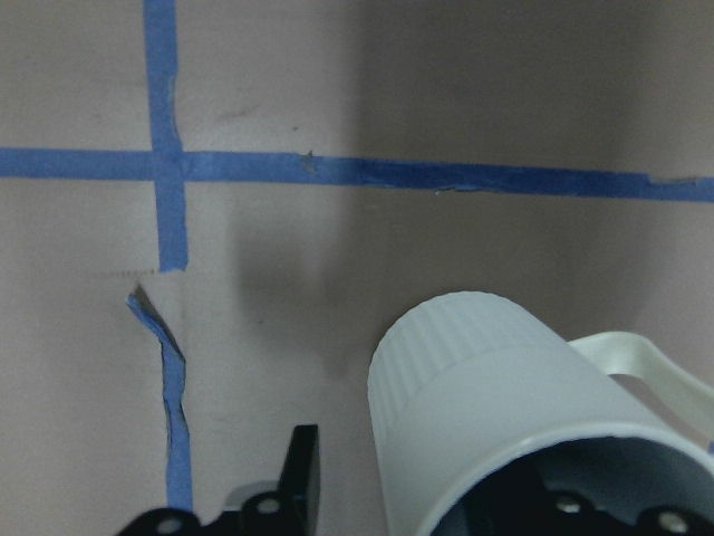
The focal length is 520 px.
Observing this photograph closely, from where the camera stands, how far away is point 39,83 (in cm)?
16.6

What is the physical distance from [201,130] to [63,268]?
70 millimetres

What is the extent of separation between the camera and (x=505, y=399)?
0.126 meters

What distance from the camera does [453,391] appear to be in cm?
13.8

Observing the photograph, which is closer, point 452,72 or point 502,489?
point 502,489

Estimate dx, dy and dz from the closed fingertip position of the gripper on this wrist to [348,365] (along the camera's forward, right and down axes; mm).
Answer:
(47, -17, -19)

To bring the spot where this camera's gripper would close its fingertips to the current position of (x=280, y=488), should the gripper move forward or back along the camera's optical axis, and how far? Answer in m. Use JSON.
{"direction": "back", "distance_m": 0.040}

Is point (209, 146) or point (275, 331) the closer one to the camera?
point (209, 146)

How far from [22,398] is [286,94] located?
0.151 m

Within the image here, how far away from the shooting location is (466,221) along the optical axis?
195mm

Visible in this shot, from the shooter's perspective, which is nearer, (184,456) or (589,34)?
(589,34)

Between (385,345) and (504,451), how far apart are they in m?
0.088

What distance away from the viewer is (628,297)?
0.211 metres

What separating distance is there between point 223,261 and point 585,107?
14.2 centimetres

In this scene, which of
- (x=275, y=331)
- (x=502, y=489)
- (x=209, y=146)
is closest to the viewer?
(x=502, y=489)

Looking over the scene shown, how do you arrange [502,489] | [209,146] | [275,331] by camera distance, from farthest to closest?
[275,331] → [209,146] → [502,489]

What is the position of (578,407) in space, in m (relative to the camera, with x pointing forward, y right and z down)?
(0.118, 0.050, 0.031)

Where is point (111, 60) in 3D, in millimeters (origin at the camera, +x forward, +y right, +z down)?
(166, -80, -67)

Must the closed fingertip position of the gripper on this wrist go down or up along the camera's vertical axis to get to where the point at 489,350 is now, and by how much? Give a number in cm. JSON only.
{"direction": "up", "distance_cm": 3.4}

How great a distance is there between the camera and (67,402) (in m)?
0.199

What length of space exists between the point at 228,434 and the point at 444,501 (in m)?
0.125

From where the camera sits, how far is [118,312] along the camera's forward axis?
7.50 inches

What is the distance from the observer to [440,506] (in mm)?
110

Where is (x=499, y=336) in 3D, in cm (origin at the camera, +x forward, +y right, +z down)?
(16.0, 4.3, 2.1)

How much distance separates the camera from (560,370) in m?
0.139

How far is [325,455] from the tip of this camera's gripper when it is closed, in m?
0.067

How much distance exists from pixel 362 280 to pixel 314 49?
0.272 ft
